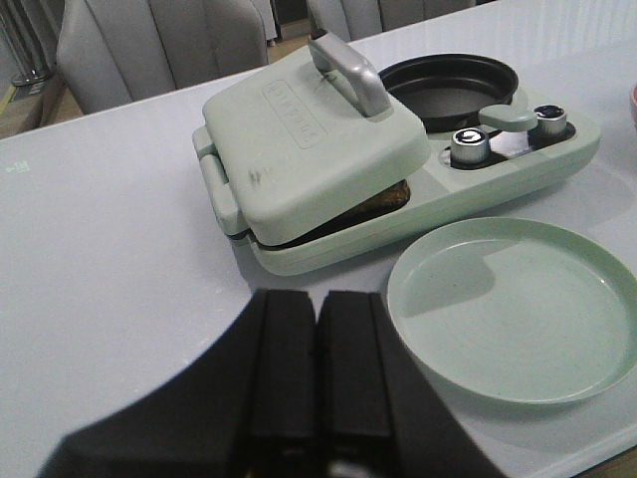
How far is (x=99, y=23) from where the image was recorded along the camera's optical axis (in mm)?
1179

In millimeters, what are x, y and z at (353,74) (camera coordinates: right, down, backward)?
(28, -118, -405)

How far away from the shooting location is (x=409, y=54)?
0.84m

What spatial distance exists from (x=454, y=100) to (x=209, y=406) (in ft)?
1.80

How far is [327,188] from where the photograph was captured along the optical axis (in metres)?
0.38

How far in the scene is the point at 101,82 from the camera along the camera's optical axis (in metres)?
1.18

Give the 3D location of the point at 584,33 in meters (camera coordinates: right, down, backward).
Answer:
(0.428, -0.297, -0.795)

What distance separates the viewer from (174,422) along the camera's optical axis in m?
0.07

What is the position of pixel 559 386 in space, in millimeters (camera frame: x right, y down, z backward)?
(160, 113, -328)

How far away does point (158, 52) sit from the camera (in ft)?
4.14

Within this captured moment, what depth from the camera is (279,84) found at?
0.52 metres

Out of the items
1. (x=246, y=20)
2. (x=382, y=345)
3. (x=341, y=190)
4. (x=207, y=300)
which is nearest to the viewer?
(x=382, y=345)

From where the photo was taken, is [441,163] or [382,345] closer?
[382,345]

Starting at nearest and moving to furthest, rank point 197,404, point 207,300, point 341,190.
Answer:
point 197,404 → point 341,190 → point 207,300

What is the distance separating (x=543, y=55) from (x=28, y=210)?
29.97 inches

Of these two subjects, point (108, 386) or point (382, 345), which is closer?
point (382, 345)

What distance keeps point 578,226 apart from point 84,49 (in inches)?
44.15

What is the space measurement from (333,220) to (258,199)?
67 mm

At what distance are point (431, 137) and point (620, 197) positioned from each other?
187 mm

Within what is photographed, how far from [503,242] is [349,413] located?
15.65 inches

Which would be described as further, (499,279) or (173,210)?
(173,210)

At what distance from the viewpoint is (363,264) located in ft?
1.48

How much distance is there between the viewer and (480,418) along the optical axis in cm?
32.3
